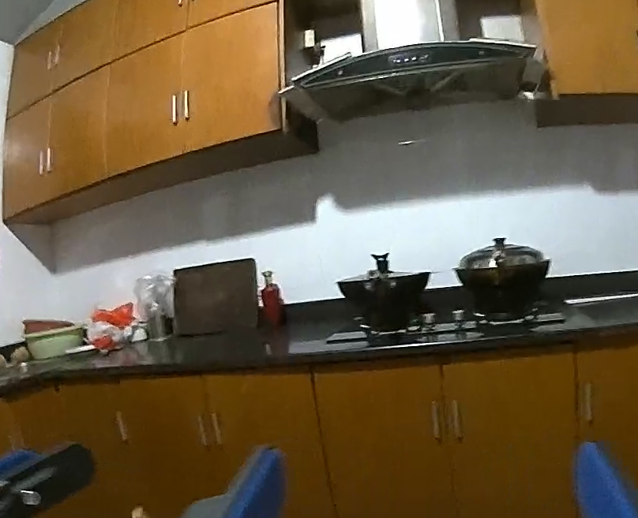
depth of the spot at <420, 504> about 1.31 metres
Distance of the spot at <110, 463> from the lens? about 1.67 metres
Is the gap between the camera and the spot at <497, 112> smaller than 3 metres? Reply YES or NO. YES
Please tell me whether the spot at <277, 430> or the spot at <44, 228> is farther from the camera. the spot at <44, 228>
camera to the spot at <632, 118> distance pls about 1.53 metres
Could you tell me how far apart the spot at <44, 228> and the spot at <420, 504> really are? about 2.37 metres
how far away is the spot at <568, 84> from the camera in this shot about 1.36 metres
Distance, the spot at <632, 118> to the spot at <497, 112>? about 0.54 metres
